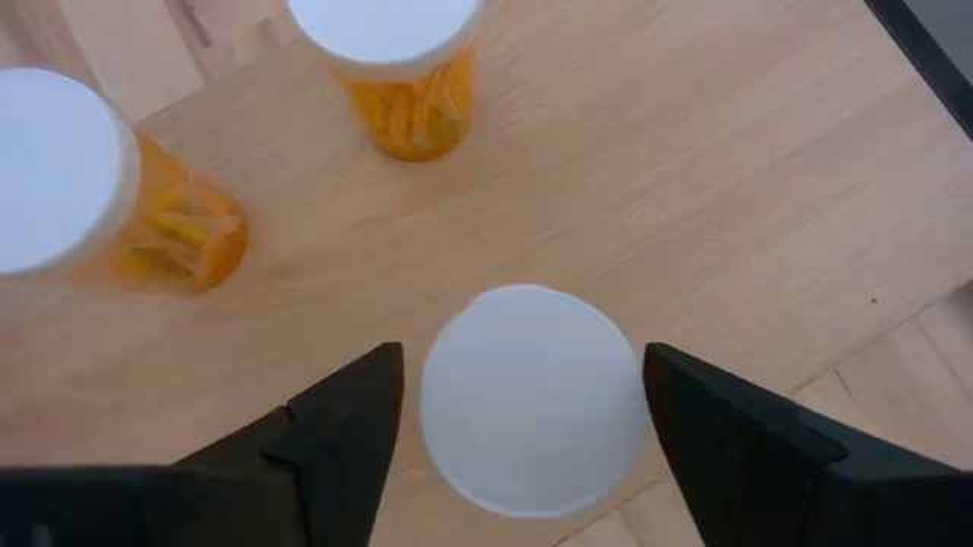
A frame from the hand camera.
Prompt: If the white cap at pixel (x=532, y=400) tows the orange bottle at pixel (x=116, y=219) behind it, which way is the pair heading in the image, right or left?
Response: Right

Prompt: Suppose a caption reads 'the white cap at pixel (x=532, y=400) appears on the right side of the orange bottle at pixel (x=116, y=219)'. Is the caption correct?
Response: Yes

